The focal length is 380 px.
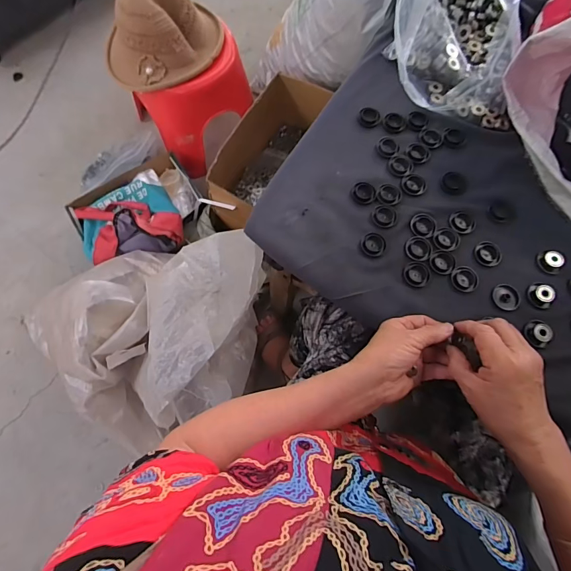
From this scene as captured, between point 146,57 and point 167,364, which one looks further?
point 146,57

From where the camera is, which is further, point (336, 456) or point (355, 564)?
point (336, 456)

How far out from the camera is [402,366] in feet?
1.25

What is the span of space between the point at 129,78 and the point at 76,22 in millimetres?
627

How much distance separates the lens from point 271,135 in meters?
1.07

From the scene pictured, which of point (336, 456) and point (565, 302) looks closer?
point (336, 456)

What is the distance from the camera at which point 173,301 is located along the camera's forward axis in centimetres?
59.7

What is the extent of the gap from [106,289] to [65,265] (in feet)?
1.47

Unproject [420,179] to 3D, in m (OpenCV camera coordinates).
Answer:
(0.187, -0.147, 0.519)

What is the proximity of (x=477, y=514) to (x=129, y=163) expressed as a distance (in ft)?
3.37

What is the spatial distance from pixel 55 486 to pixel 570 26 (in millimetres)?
1207

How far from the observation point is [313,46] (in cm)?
88.3

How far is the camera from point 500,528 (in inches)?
12.39

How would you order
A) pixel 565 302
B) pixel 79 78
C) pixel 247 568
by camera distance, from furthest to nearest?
pixel 79 78, pixel 565 302, pixel 247 568

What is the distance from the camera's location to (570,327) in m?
0.48

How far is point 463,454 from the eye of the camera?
1.680 feet

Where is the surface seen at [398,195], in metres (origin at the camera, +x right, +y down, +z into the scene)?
(0.155, -0.123, 0.514)

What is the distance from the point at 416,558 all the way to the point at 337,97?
22.04 inches

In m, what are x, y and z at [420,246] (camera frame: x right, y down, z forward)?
(0.178, -0.052, 0.497)

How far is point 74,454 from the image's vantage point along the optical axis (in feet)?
2.87

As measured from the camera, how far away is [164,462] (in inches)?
12.82

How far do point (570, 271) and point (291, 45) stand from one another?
85.1cm

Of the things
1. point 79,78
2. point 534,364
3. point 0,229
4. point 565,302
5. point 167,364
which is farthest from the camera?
point 79,78
